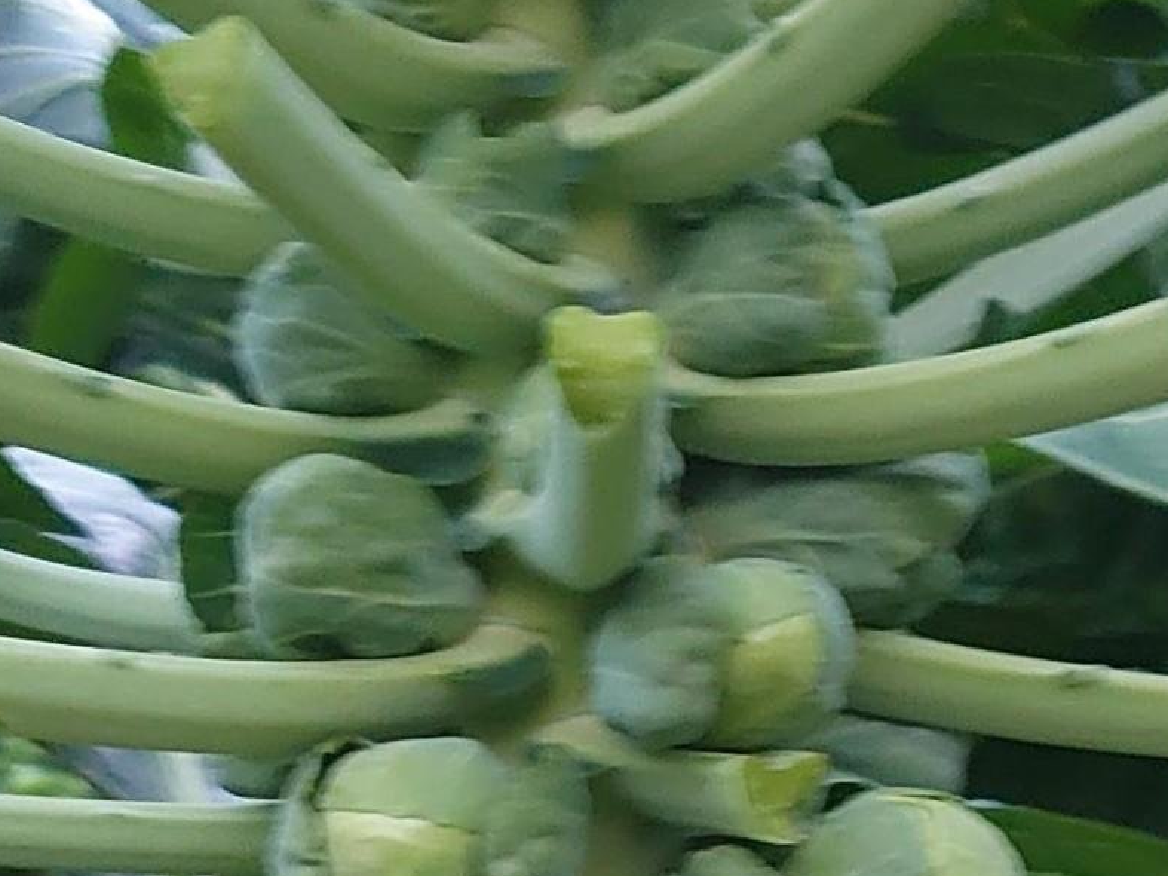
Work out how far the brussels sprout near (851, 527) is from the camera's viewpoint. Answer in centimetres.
58.2 centimetres
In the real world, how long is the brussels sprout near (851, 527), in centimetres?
3.8 centimetres
